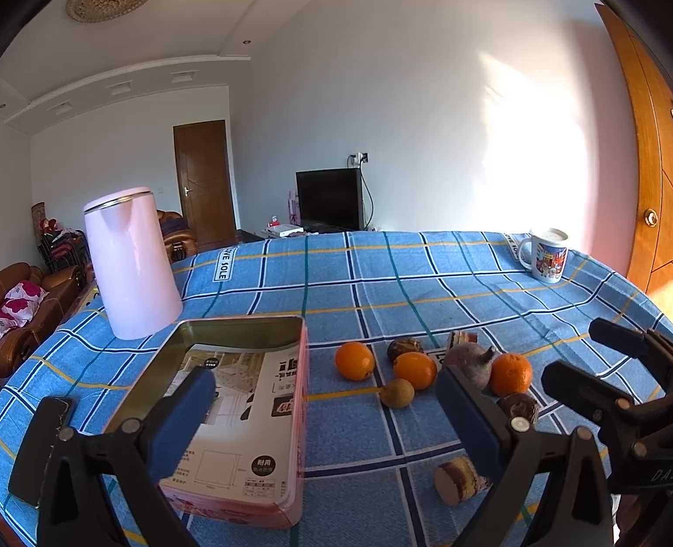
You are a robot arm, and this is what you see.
Estimate depth: pixel 399,175. Report lengths in m.
1.57 m
Need to know the nearer one: pixel 125,241 or pixel 477,348.
Pixel 477,348
Give the range difference of pixel 236,85 relative to pixel 167,243. Report lengths in m.
0.45 m
Report the depth value at pixel 383,143. Report lengths in m.
1.59 m
From the camera, how far is pixel 431,79? Report lengths in m.
1.13 m
Work out how far pixel 125,241 is from pixel 431,79. Report lengths in m.
1.57 m
What's the 3D distance pixel 167,243 to pixel 383,143? Report lengths in m.
2.63 m
